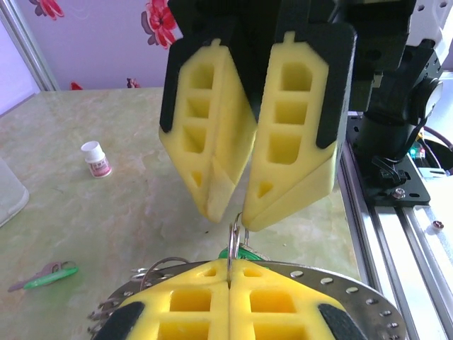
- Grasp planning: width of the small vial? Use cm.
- 2.6 cm
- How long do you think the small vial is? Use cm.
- 5.6 cm
